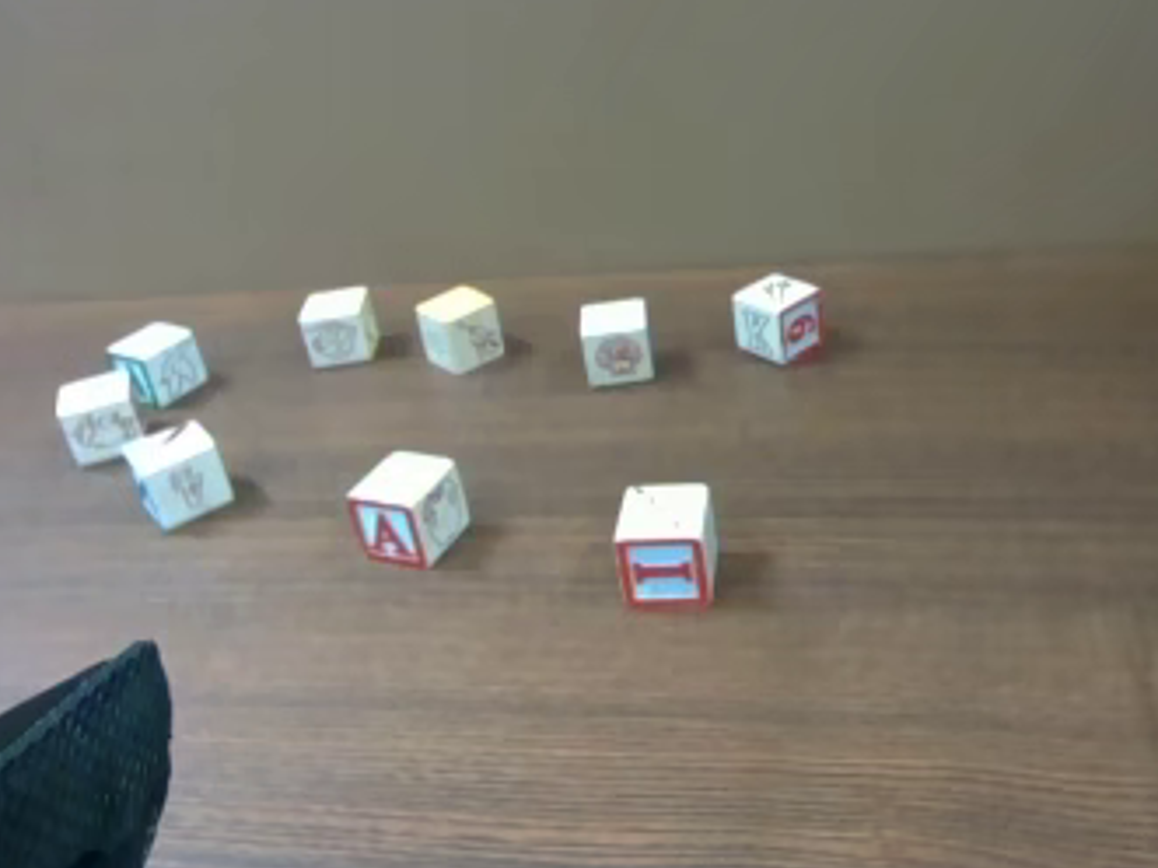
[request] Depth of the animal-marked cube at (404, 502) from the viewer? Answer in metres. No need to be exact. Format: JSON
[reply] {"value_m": 0.41}
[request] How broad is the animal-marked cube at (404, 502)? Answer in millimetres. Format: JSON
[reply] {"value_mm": 46}
